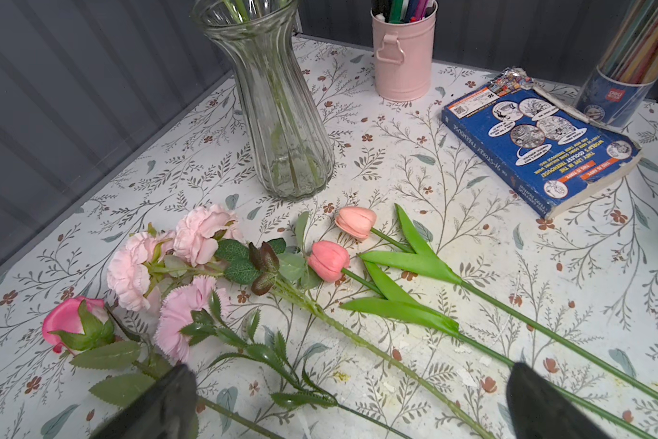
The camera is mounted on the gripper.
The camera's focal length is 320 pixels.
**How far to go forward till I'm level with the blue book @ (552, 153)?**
approx. 29.8 cm

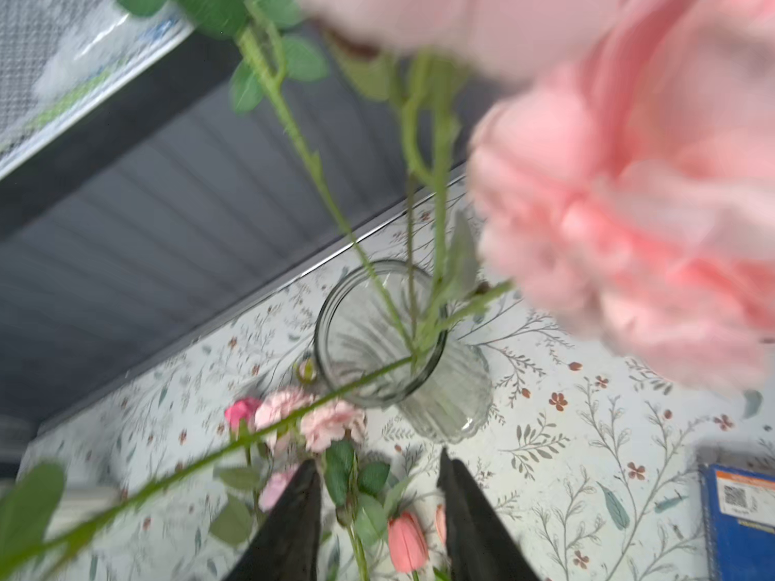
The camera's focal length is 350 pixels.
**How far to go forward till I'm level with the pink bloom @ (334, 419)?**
approx. 22.8 cm

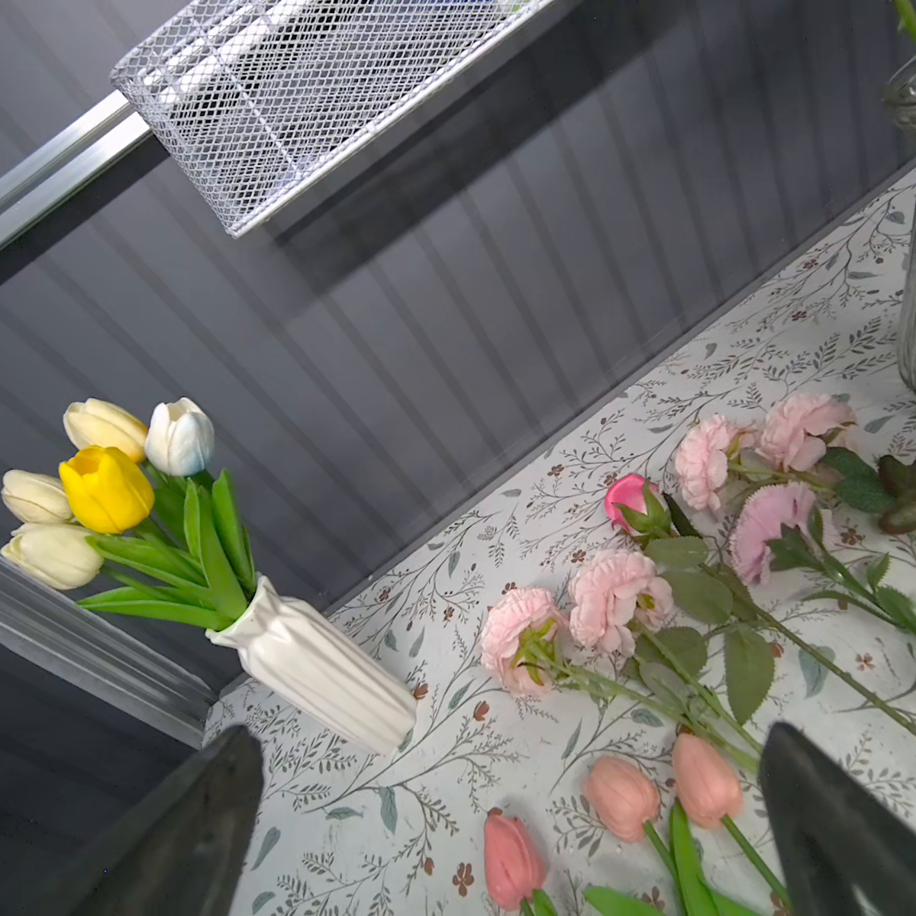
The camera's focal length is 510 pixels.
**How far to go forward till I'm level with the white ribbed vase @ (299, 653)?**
approx. 21.0 cm

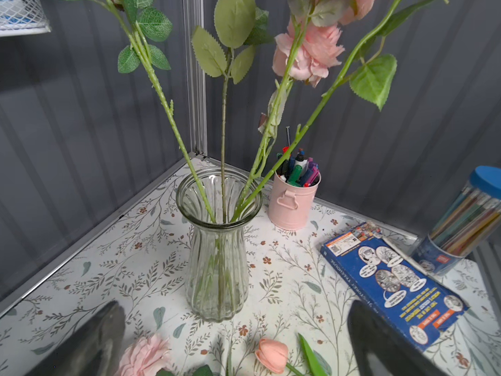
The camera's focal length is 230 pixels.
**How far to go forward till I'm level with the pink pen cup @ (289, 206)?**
approx. 32.9 cm

